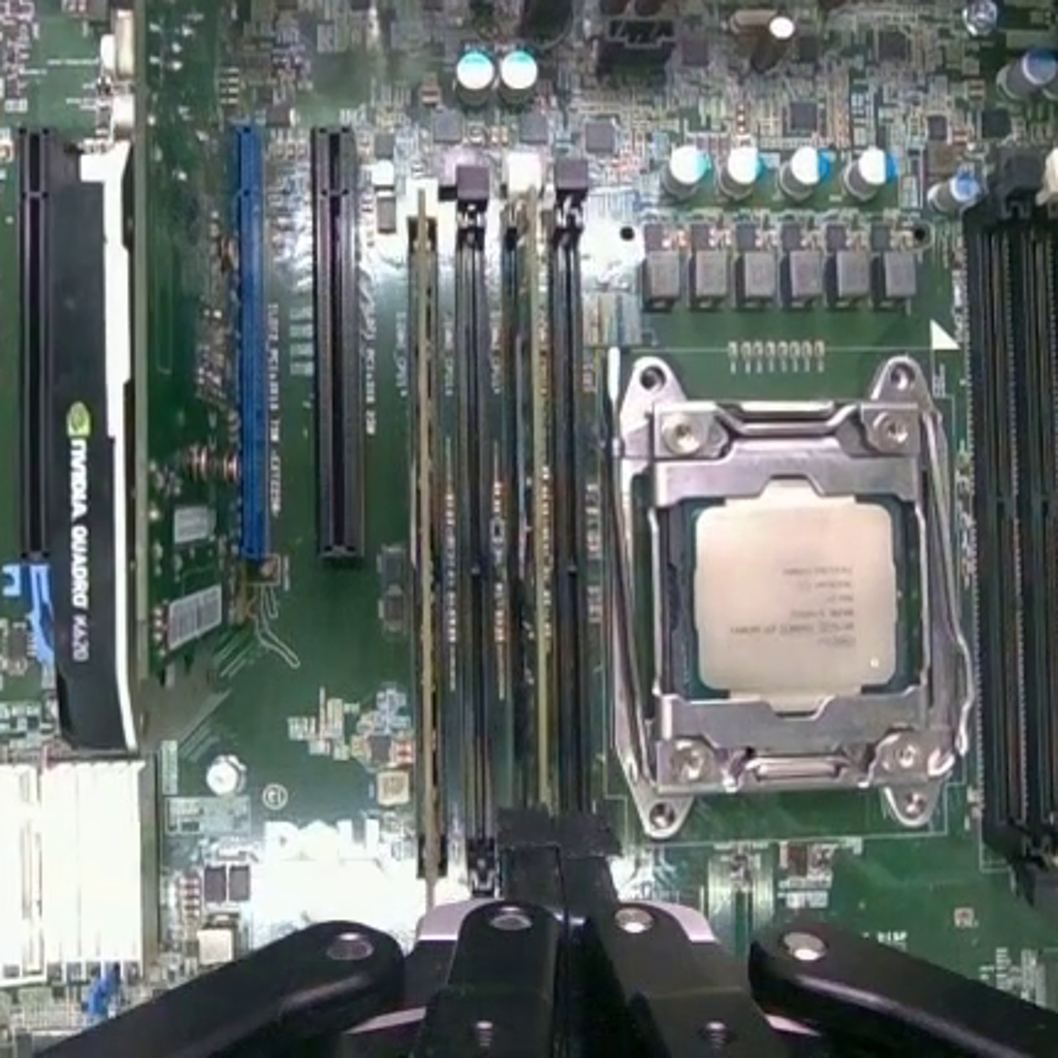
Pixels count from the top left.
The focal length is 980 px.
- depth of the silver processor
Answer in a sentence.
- In camera coordinates, the silver processor has a depth of 206 mm.
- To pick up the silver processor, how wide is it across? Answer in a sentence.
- The physical width of the silver processor comes out to 44 mm.
